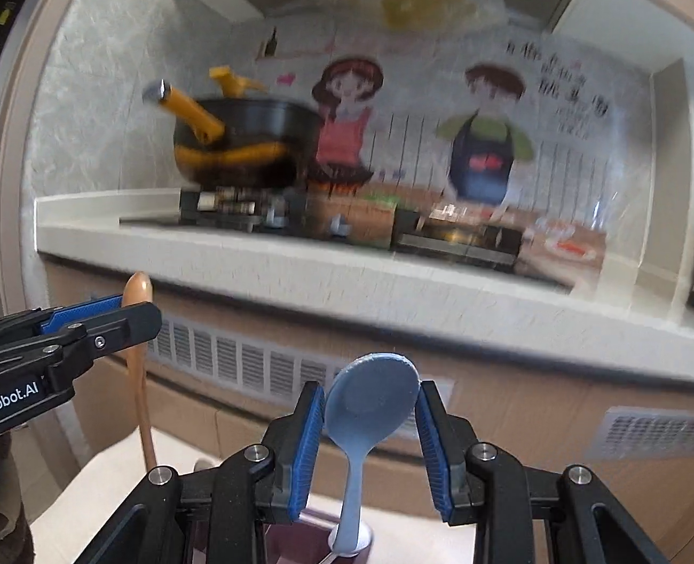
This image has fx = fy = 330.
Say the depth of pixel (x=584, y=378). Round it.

Approximately 0.26 metres.

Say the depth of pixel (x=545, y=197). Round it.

Approximately 0.71 metres.

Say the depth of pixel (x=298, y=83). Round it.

Approximately 0.82 metres.

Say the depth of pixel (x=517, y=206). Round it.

Approximately 0.74 metres.

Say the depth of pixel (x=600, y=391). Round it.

Approximately 0.26 metres.

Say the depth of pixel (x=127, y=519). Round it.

Approximately 0.05 metres.

